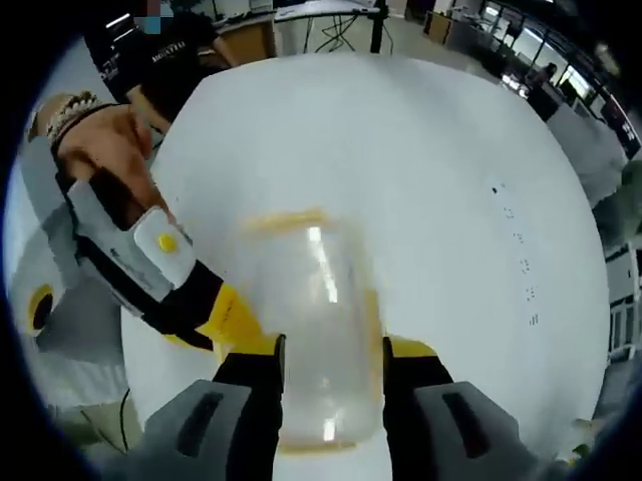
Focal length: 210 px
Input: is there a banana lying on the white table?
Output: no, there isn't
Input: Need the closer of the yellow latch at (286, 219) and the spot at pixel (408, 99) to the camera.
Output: Closer: the yellow latch at (286, 219)
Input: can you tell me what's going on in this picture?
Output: a gripper is over a clear container with yellowish edges on a white table, while someone's hand holds another yellow-tipped gripper device beside it.
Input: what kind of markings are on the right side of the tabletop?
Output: there's a line of small dark marks running down the white surface.
